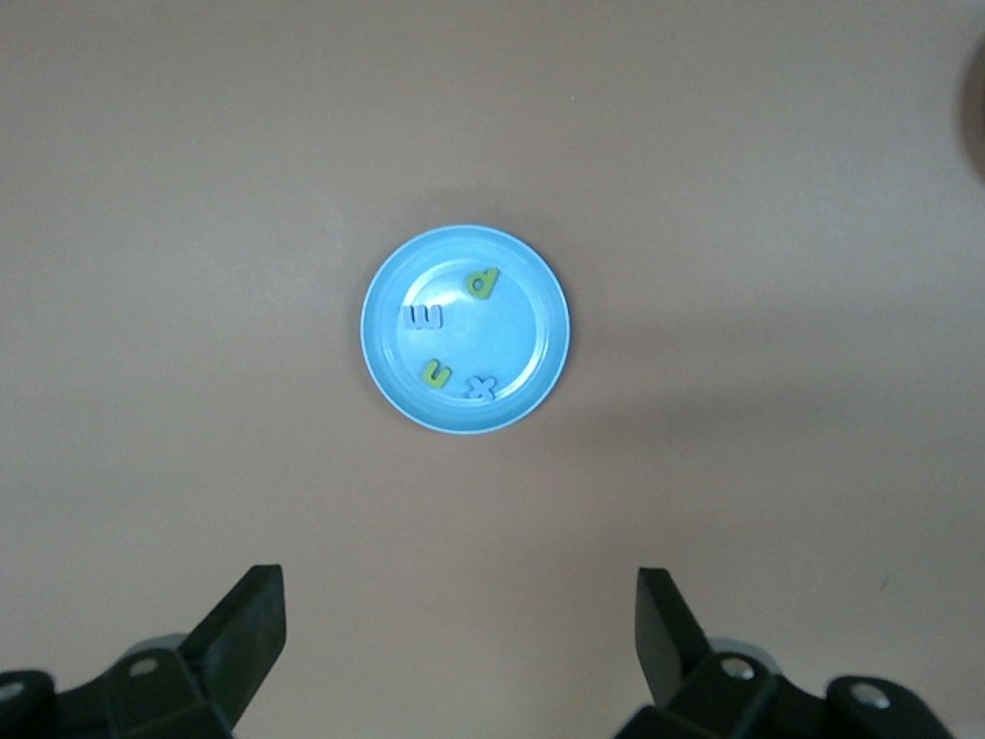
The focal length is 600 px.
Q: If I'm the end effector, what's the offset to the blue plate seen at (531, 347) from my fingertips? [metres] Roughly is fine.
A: 0.04 m to the right, 0.05 m up and 0.43 m forward, relative to the hand.
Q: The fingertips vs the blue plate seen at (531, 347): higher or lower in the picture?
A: In the picture, the fingertips appear lower than the blue plate seen at (531, 347).
